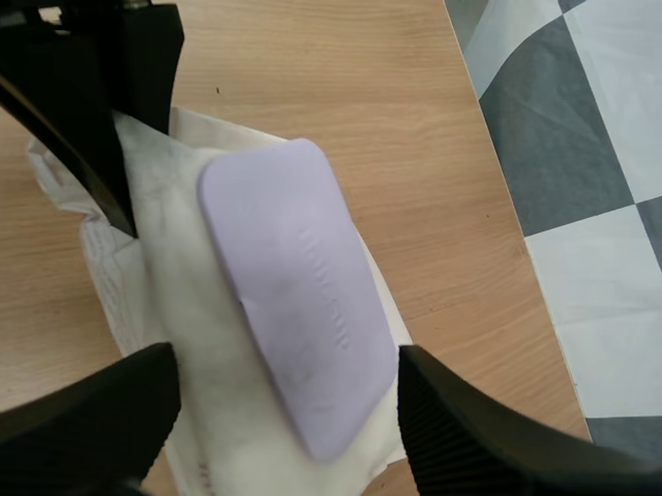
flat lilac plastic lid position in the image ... (301,311)
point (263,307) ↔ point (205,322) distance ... 1.8 cm
